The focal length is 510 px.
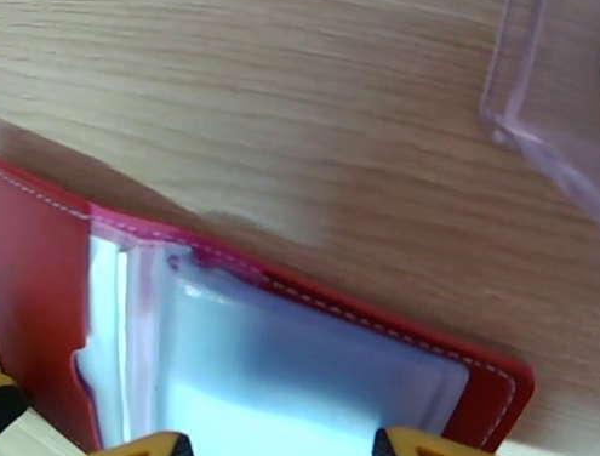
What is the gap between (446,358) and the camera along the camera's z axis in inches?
3.52

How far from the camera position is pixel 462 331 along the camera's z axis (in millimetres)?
93

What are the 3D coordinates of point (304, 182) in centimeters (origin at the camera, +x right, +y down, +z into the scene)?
(0.1, -0.8, 9.4)

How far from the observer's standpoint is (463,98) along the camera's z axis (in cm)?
7.8

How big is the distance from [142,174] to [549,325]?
0.294 feet

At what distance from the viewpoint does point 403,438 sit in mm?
84

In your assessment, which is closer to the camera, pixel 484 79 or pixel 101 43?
pixel 484 79

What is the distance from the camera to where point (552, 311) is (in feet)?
0.276

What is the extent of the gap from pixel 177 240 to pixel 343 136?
42mm

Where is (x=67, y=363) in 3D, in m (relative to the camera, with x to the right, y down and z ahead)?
(-0.069, 0.041, 0.137)

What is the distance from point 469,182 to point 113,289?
83mm

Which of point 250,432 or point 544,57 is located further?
point 250,432

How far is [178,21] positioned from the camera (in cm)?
9.2

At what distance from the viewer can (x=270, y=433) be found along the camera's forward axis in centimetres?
11.1

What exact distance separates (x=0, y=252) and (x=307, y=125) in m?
0.103

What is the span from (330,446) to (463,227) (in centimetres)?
5.7

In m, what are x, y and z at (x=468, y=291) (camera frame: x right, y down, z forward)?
(0.031, 0.012, 0.089)

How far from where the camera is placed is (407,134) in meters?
0.084

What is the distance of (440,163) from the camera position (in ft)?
0.274

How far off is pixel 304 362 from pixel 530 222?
51mm
